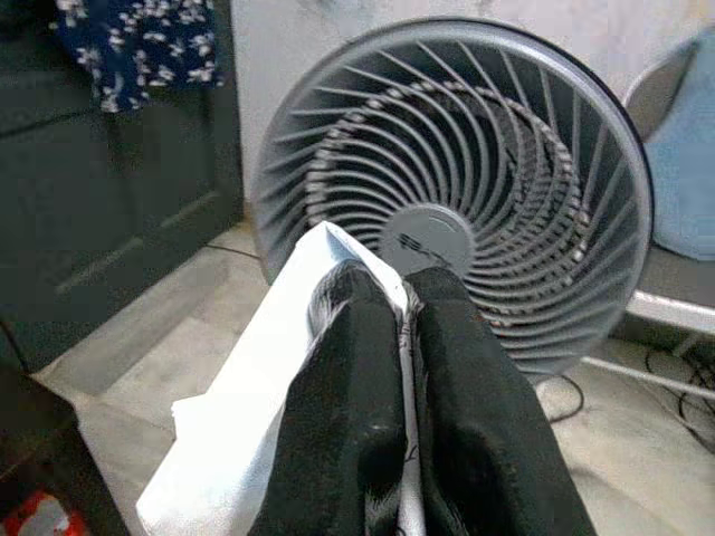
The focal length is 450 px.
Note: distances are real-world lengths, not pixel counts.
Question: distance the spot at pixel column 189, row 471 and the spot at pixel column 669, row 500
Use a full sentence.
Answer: The distance from the spot at pixel column 189, row 471 to the spot at pixel column 669, row 500 is 1054 mm.

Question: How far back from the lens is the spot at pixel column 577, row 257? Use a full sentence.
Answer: In camera coordinates, the spot at pixel column 577, row 257 has a depth of 284 mm.

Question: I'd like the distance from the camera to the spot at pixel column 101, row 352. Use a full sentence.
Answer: The z-distance from the camera to the spot at pixel column 101, row 352 is 999 mm.

